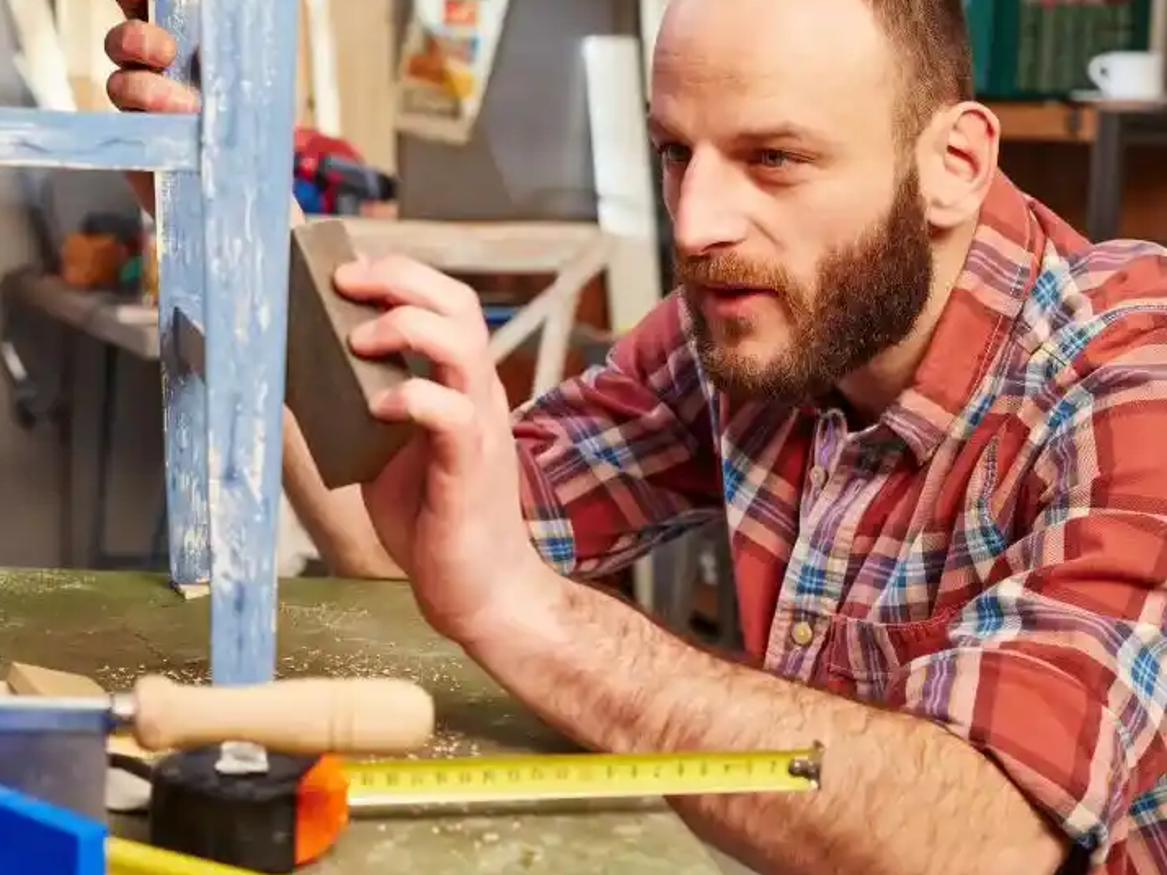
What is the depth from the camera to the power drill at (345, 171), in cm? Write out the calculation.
Edge pixels: (293, 178), (396, 178)
Real span across the view ≈ 17.9 cm
Span in pixels = 396 - 293 = 103 px
Focal length ≈ 1780 px
Distance = focal length × real span / span in pixels = 1780 × 17.9 / 103 = 309.3 cm
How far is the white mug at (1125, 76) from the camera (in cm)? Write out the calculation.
Edge pixels: (1087, 74), (1162, 74)
Real span across the view ≈ 14.7 cm
Span in pixels = 1162 - 1087 = 75 px
Distance = focal length × real span / span in pixels = 1780 × 14.7 / 75 = 348.9 cm
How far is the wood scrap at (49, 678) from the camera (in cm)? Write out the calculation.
Edge pixels: (5, 675), (107, 694)
Real span across the view ≈ 5.2 cm
Span in pixels = √((107 - 5)² + (694 - 675)²) = 104 px
Distance = focal length × real span / span in pixels = 1780 × 5.2 / 104 = 89.0 cm
